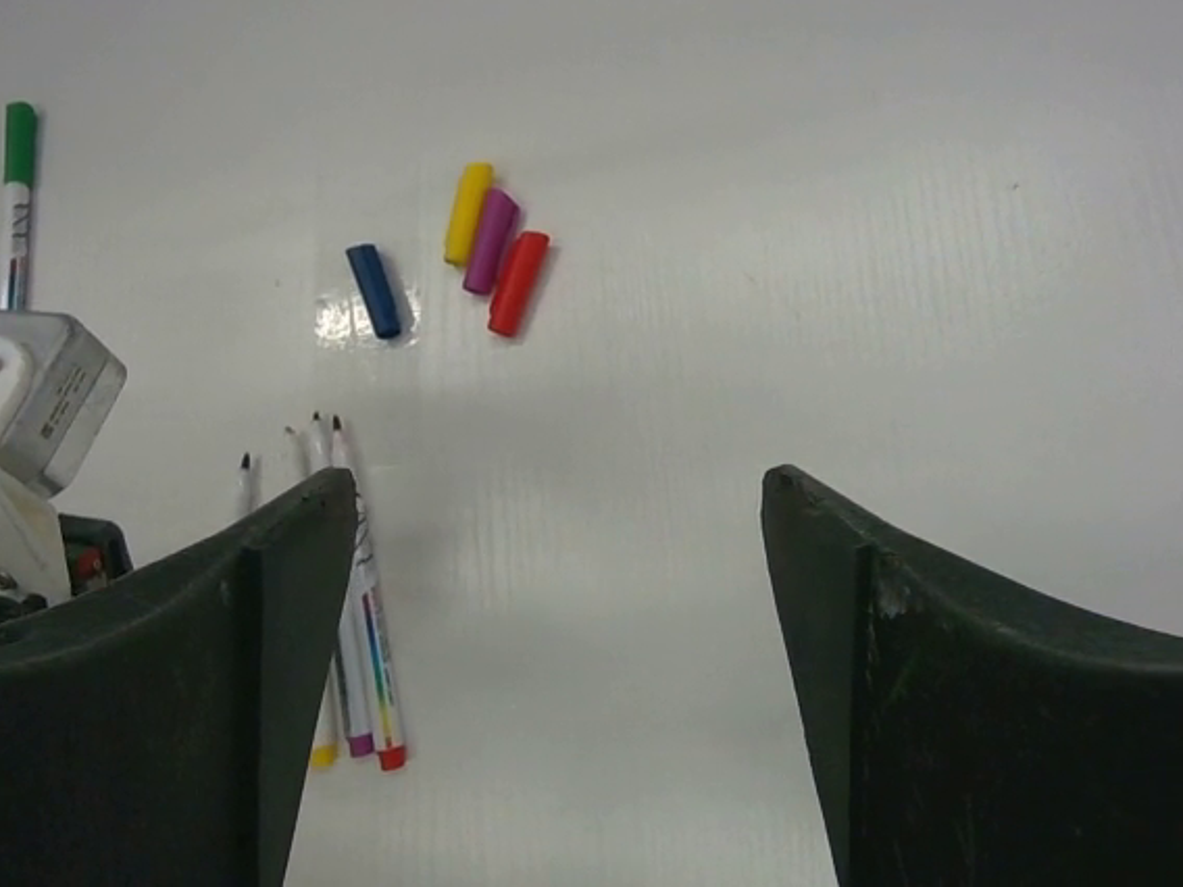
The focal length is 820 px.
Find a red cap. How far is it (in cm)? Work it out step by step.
Location: (519, 273)
Edges: (498, 334), (534, 231)
Apparent size = sqrt((534 - 498)^2 + (334 - 231)^2) = 109 px
Actual size: about 4.2 cm
Distance = focal length * actual size / apparent size = 820 * 4.2 / 109 = 31.6 cm
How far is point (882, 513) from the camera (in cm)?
27.9
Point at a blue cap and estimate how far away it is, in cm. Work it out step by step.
Location: (367, 263)
Edges: (360, 246), (391, 339)
Apparent size = sqrt((391 - 360)^2 + (339 - 246)^2) = 98 px
Actual size: about 4.1 cm
Distance = focal length * actual size / apparent size = 820 * 4.1 / 98 = 34.3 cm
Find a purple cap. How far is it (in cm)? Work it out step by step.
Location: (496, 211)
Edges: (479, 294), (504, 193)
Apparent size = sqrt((504 - 479)^2 + (294 - 193)^2) = 104 px
Actual size: about 4.1 cm
Distance = focal length * actual size / apparent size = 820 * 4.1 / 104 = 32.3 cm
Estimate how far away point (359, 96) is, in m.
0.358
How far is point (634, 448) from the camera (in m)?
0.303
